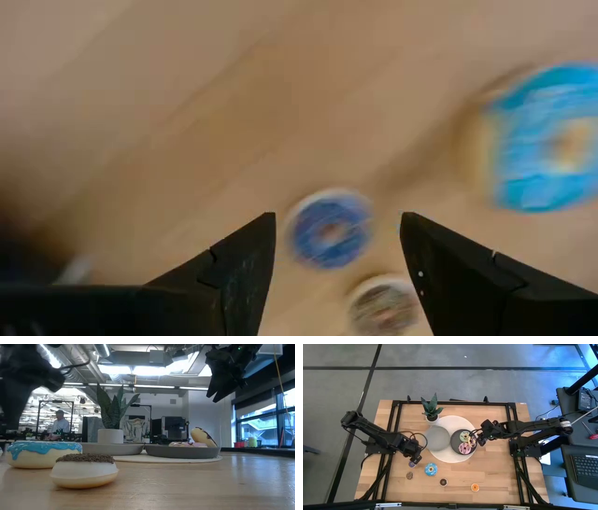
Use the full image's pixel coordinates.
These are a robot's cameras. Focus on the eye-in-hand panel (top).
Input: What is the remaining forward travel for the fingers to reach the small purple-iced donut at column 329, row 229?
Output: That'd be 6.9 cm.
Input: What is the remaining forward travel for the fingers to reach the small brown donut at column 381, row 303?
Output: That'd be 6.5 cm.
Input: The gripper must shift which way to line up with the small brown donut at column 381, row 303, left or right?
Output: Right, no doubt.
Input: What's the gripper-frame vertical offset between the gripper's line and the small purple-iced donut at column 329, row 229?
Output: You need 4.4 cm down.
